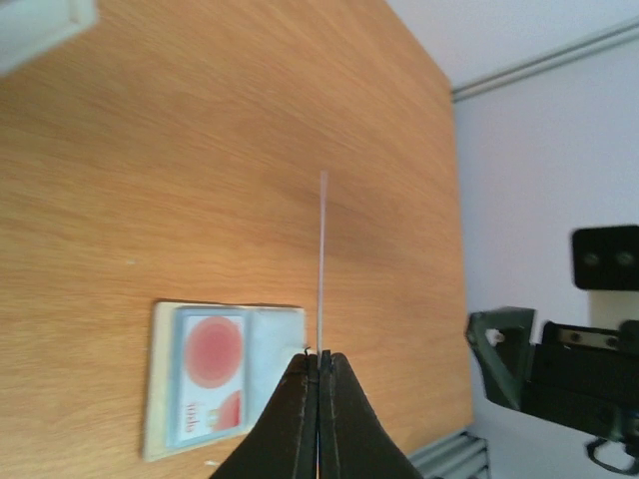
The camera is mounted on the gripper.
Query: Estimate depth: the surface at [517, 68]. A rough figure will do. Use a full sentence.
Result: The range from the camera to the surface at [517, 68] is 803mm.
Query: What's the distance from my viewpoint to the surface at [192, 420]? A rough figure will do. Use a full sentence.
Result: From the lens, the surface at [192, 420] is about 279mm away.
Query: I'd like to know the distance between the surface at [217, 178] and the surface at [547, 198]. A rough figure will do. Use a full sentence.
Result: The straight-line distance between the surface at [217, 178] and the surface at [547, 198] is 657mm.
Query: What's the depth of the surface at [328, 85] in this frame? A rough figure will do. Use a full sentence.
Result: The z-distance from the camera to the surface at [328, 85] is 486mm.
